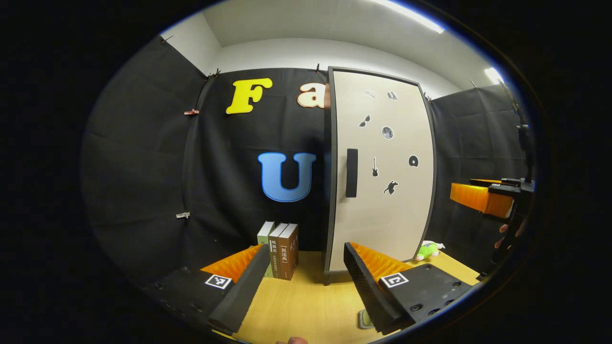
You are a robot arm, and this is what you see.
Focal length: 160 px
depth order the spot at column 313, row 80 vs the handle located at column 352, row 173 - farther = spot at column 313, row 80
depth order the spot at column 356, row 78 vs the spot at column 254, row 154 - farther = spot at column 254, row 154
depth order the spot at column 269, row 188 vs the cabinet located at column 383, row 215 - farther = spot at column 269, row 188
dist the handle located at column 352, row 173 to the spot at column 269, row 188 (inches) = 22
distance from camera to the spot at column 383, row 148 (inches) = 16
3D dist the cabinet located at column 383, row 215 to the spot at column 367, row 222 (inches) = 2
